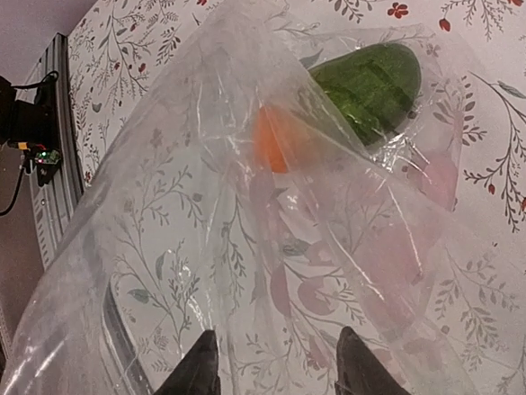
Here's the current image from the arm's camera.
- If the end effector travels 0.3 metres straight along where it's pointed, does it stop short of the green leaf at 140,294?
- nope
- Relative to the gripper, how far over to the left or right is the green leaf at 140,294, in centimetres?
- 13.0 centimetres to the left
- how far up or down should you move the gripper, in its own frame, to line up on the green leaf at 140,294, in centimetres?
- 12.4 centimetres down
